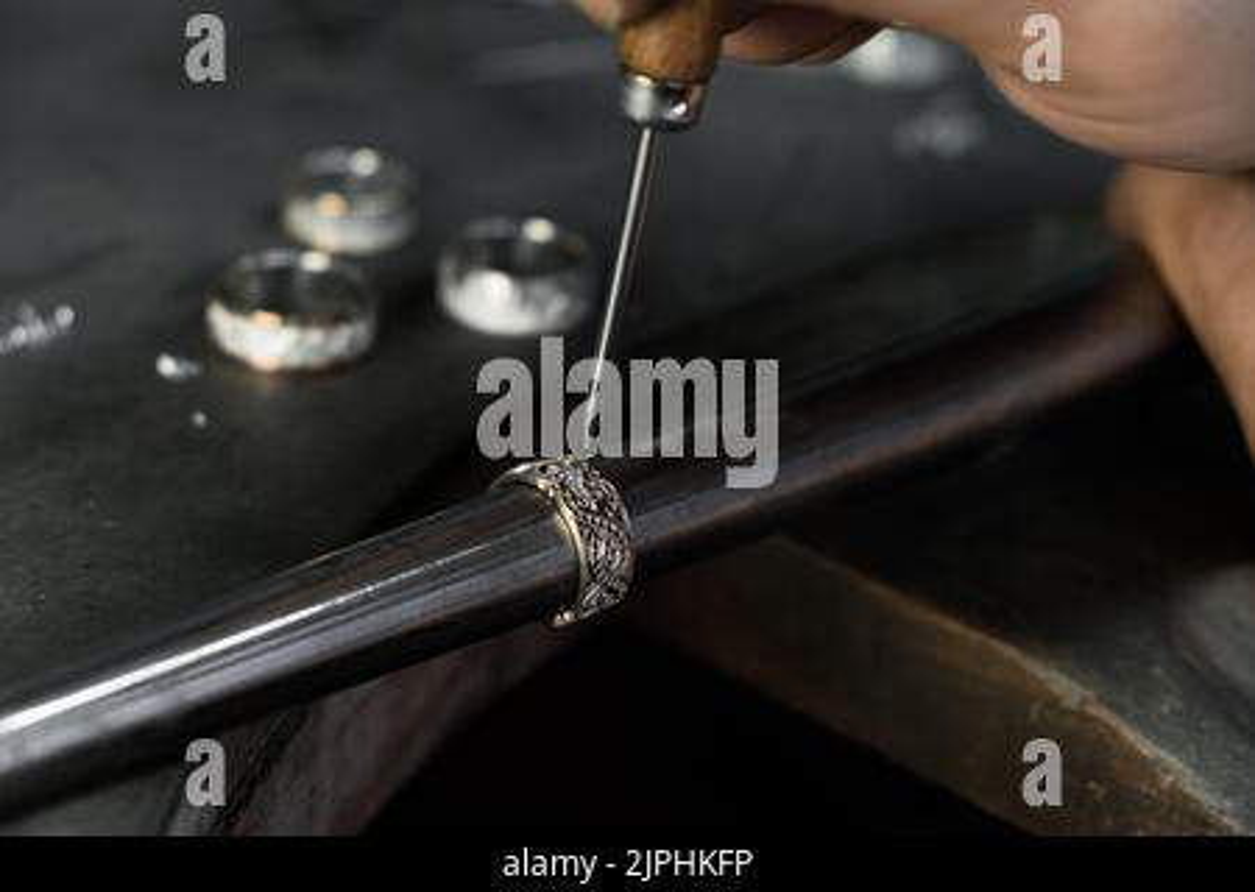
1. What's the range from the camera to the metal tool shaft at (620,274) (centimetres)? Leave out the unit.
34.6
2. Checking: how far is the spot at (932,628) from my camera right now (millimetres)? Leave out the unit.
360
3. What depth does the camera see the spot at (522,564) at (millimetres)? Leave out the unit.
316
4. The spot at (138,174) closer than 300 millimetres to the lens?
No
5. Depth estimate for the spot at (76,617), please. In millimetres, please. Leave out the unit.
322
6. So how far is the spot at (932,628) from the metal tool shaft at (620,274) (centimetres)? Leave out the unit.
6.3
